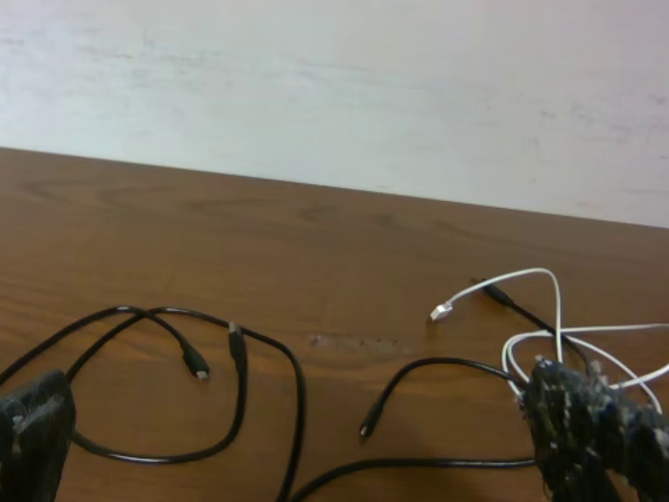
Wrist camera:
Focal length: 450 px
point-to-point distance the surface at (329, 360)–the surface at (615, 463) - 277 millimeters.
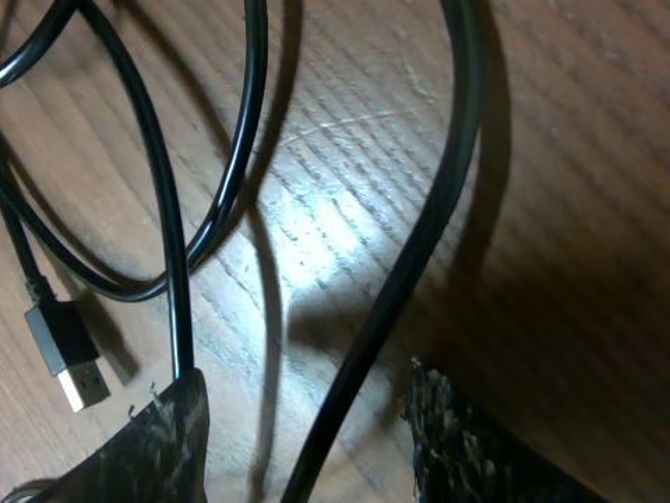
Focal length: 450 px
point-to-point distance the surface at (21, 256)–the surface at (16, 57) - 63 millimeters.
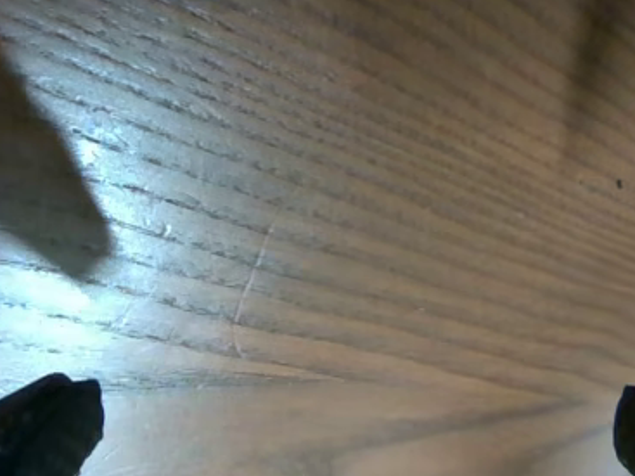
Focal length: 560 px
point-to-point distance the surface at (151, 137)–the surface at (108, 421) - 76 millimeters.
